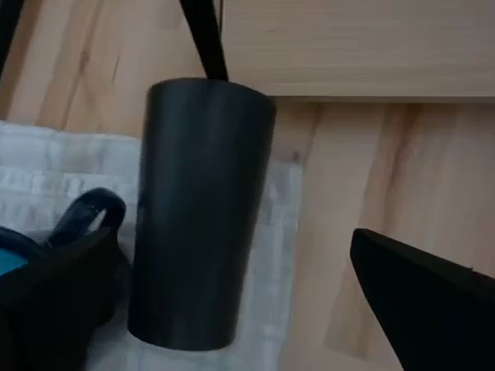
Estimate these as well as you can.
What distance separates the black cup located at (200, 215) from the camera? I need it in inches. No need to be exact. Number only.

7

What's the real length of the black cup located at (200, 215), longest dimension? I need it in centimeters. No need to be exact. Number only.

14

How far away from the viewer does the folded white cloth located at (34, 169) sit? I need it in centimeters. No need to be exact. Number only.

25

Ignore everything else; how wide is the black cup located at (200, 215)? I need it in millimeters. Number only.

64

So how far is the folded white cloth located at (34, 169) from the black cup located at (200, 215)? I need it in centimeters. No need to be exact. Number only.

15

